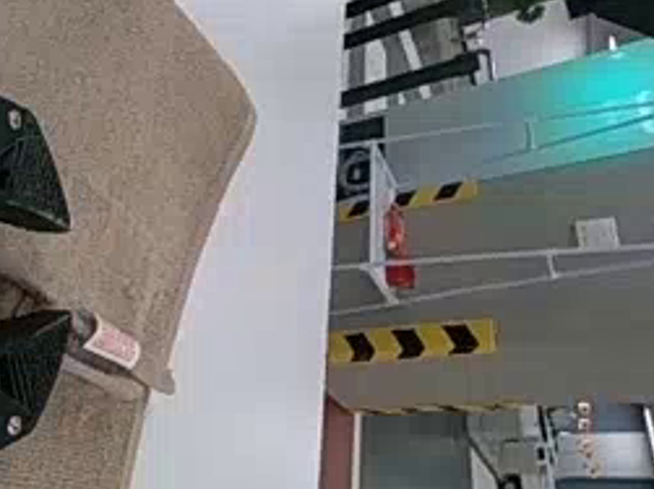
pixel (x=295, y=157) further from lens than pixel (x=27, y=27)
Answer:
Yes.
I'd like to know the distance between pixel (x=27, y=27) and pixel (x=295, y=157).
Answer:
28.8 cm.
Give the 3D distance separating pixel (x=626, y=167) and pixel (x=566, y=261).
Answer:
41.6 cm.
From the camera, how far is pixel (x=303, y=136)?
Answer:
53.0 cm.
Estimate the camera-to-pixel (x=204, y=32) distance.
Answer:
39.0 cm.
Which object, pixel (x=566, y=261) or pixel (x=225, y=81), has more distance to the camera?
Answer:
Pixel (x=566, y=261).
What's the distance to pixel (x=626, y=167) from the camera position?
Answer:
214.7 cm.
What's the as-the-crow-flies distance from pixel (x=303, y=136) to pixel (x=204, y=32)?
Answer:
16.0 cm.
